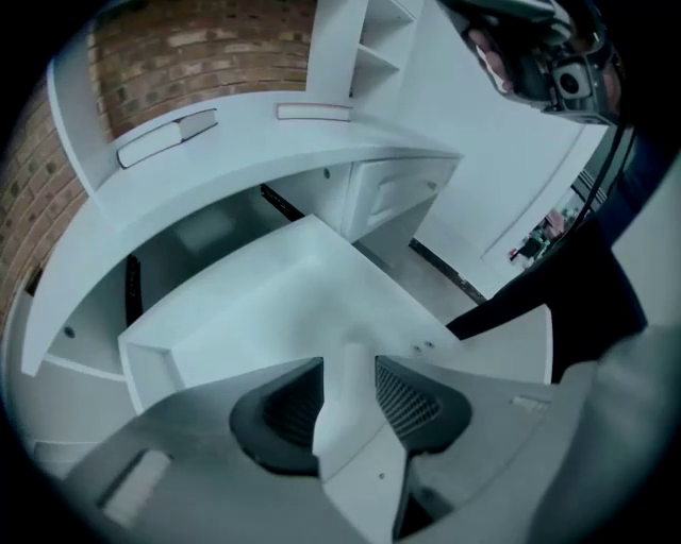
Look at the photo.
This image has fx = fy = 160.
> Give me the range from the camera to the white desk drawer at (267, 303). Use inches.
8.8
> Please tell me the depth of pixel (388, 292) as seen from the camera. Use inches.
7.7
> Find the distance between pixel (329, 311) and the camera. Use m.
0.236
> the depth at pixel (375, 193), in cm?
21.9
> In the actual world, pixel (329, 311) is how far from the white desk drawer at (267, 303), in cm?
9.4
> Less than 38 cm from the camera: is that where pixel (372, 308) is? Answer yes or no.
Yes.
